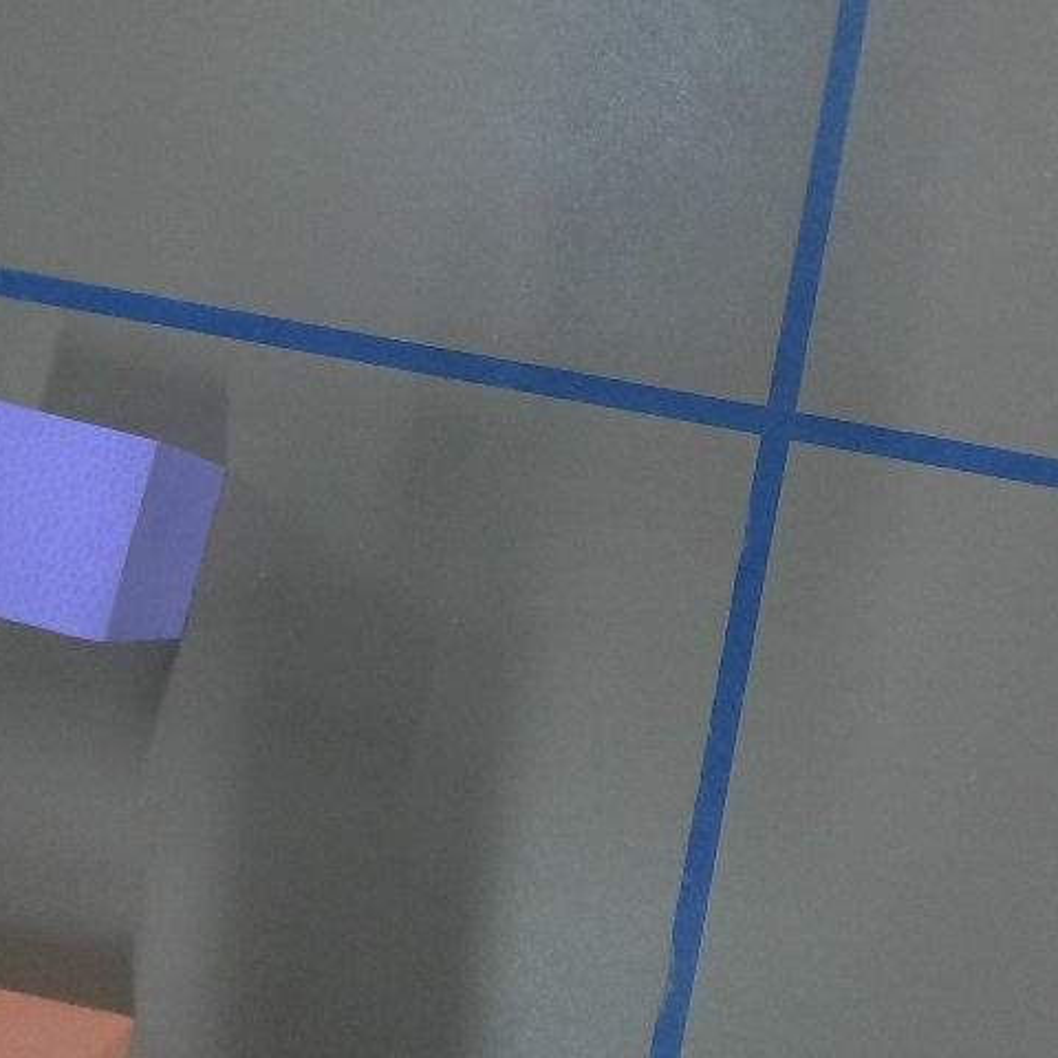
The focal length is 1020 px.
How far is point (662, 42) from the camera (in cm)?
35.9
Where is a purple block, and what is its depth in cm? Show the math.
Pixel: (65, 527)
Edge pixels: (40, 627), (92, 427)
Size in the image = √((92 − 40)² + (627 − 427)²) = 207 px
Actual size ≈ 5.9 cm
Distance from the camera = focal length × actual size ÷ size in the image = 1020 × 5.9 ÷ 207 = 29.1 cm
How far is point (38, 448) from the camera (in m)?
0.293
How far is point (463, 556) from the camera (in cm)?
35.0
